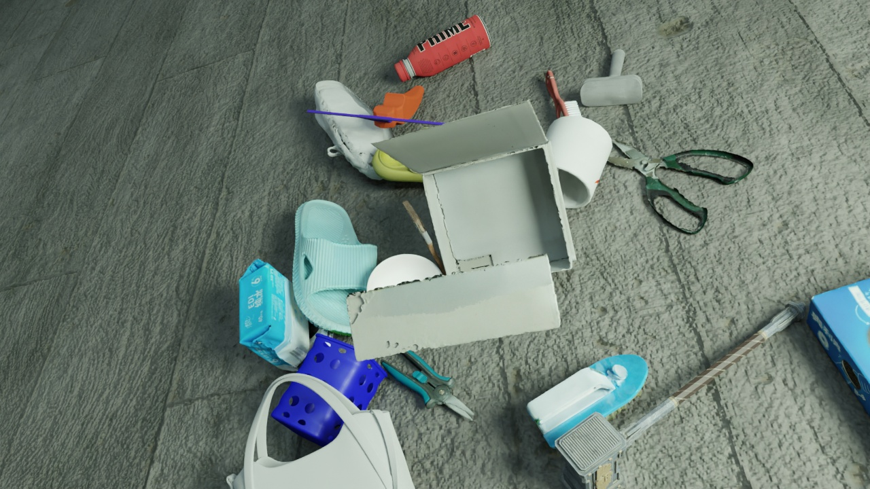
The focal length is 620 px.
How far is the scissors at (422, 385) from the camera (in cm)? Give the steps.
Edges: (402, 354), (473, 415)
True span across the view ~ 11.6 cm
Span in pixels = sqrt((473 - 402)**2 + (415 - 354)**2) = 94 px
Depth = focal length * true span / span in pixels = 620 * 11.6 / 94 = 76.5 cm
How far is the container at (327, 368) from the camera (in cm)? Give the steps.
Edges: (352, 345), (296, 434)
True span across the view ~ 12.9 cm
Span in pixels = sqrt((352 - 296)**2 + (434 - 345)**2) = 105 px
Depth = focal length * true span / span in pixels = 620 * 12.9 / 105 = 76.2 cm
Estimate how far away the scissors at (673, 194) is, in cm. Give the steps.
Edges: (608, 157), (751, 171)
True span across the view ~ 19.3 cm
Span in pixels = sqrt((751 - 608)**2 + (171 - 157)**2) = 144 px
Depth = focal length * true span / span in pixels = 620 * 19.3 / 144 = 83.1 cm
